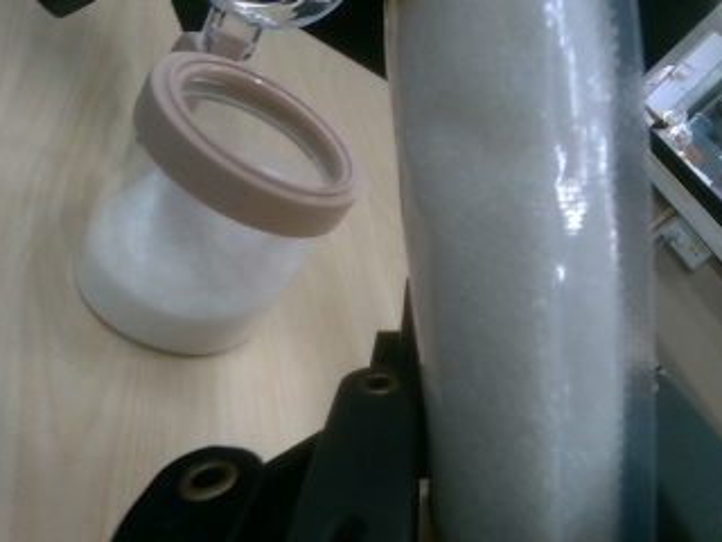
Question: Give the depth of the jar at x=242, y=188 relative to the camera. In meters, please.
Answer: about 0.150 meters

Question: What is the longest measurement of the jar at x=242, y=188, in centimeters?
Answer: about 11.5 centimeters

